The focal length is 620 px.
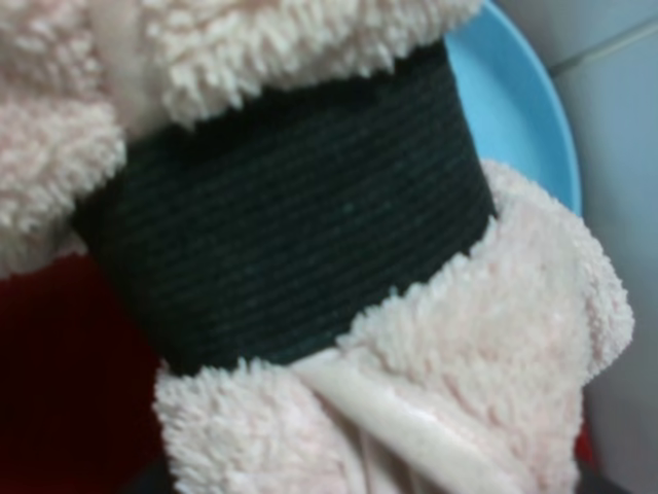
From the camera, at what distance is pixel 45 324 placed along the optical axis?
23.8 cm

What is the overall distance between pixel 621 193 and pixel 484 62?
0.098m

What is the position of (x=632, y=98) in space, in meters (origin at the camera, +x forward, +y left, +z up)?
(0.310, -0.148, 0.074)

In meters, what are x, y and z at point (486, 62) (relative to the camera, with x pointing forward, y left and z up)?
(0.326, -0.081, 0.096)

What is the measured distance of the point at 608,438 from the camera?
1.141 feet

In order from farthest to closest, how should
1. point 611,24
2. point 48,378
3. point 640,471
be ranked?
point 640,471 > point 611,24 > point 48,378

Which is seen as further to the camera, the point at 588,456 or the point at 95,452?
the point at 588,456

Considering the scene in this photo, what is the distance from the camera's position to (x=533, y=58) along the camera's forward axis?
12.38 inches

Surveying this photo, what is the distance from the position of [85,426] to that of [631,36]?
29.9cm

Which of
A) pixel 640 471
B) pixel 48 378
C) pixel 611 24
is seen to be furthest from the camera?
pixel 640 471

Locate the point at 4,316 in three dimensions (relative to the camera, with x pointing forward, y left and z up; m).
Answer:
(0.232, 0.120, -0.025)

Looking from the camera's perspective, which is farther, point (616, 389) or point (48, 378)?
point (616, 389)

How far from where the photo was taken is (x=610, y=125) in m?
0.324

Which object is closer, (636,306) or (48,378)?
(48,378)

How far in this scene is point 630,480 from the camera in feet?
1.160

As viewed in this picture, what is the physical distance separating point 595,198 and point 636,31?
0.281ft

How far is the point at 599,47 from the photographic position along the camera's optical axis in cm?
31.9

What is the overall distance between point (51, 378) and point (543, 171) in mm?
252

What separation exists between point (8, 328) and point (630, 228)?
0.958ft

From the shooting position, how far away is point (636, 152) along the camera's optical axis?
0.314m

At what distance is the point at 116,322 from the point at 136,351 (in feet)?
0.045

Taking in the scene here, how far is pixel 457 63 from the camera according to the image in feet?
1.067

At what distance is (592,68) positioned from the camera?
326mm
